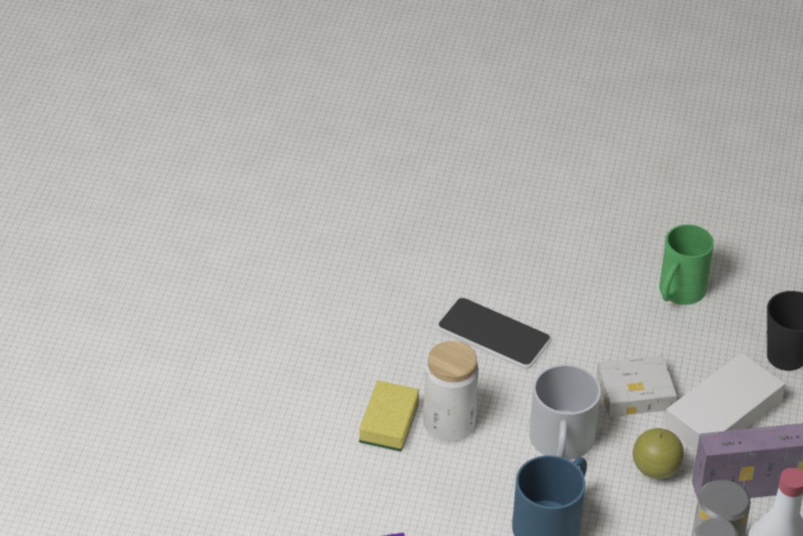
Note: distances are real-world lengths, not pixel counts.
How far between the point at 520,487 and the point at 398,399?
23.1cm

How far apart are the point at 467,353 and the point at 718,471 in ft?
1.177

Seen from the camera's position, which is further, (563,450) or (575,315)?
(575,315)

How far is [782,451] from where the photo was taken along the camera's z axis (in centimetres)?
305.8

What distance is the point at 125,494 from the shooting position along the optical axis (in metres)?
3.098

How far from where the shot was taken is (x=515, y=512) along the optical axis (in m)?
3.032

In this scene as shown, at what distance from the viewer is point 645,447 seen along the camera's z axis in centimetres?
310.2

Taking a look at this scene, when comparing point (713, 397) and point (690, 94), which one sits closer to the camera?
point (713, 397)

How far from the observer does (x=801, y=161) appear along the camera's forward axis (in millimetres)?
3589

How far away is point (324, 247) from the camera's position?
3434 millimetres

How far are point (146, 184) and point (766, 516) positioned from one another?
1.156 m

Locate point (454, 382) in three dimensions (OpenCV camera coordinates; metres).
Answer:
(0.069, 0.149, 3.092)

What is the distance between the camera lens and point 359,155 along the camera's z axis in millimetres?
3576

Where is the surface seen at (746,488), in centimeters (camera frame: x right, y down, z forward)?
(45.0, 28.7, 310.0)

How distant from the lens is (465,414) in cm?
314.0

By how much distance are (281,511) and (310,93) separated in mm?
832

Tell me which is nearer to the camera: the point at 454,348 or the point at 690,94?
the point at 454,348
